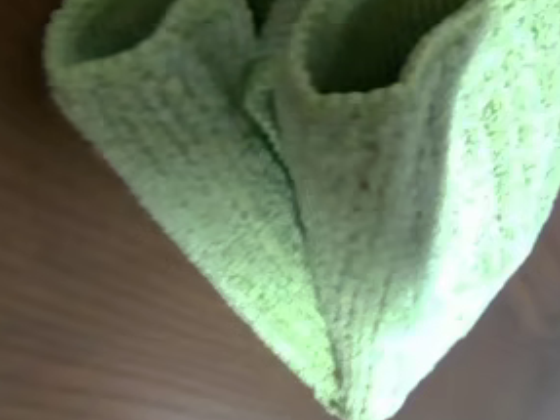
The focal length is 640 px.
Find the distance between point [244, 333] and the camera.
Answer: Around 17.5cm.
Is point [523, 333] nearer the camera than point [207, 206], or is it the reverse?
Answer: Point [207, 206].
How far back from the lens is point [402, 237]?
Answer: Around 11.9cm.
